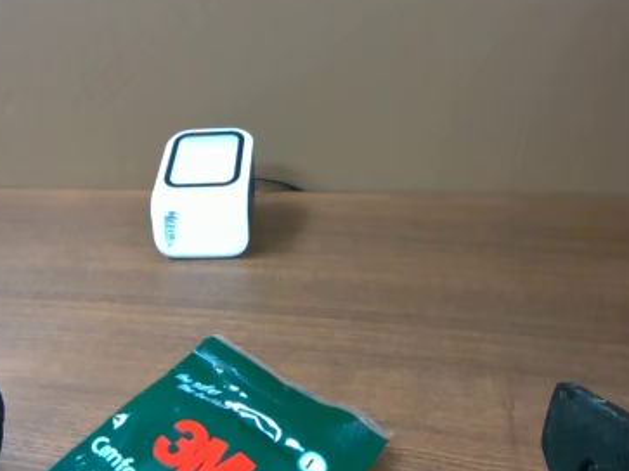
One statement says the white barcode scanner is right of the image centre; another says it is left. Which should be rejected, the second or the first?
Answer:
the first
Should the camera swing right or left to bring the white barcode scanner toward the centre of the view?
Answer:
left
